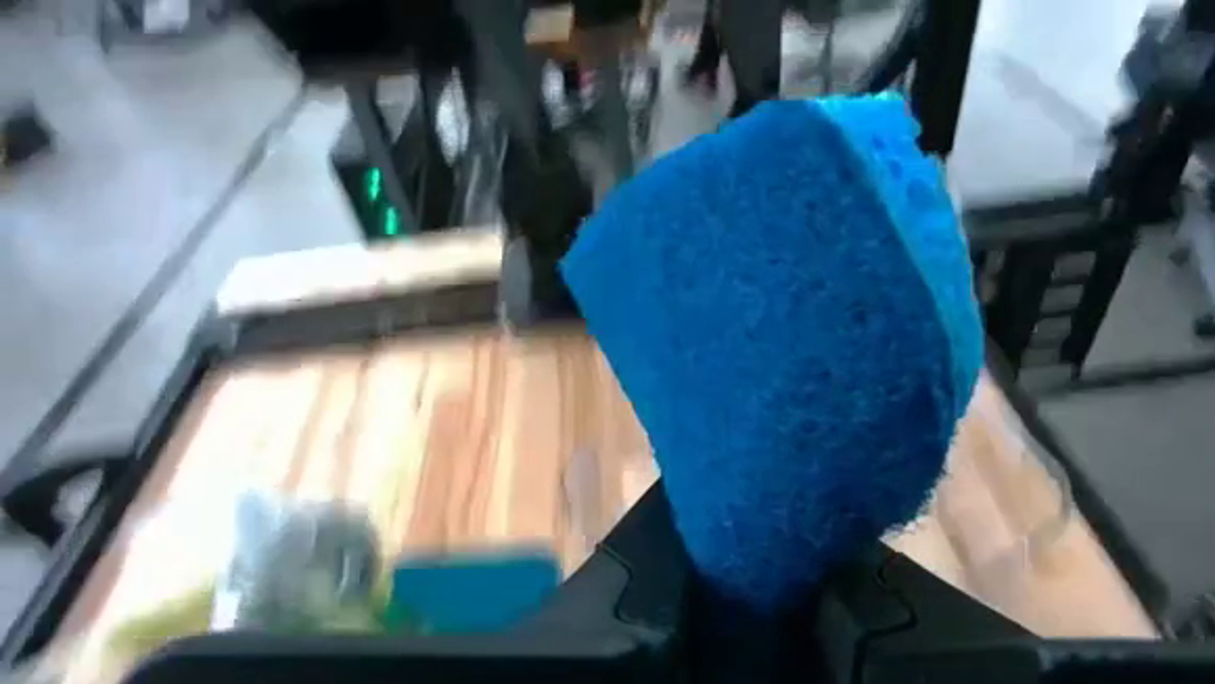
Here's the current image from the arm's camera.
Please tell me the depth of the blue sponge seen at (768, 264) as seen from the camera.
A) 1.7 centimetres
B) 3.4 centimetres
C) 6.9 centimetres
C) 6.9 centimetres
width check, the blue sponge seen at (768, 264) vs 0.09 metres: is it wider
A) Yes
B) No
B) No
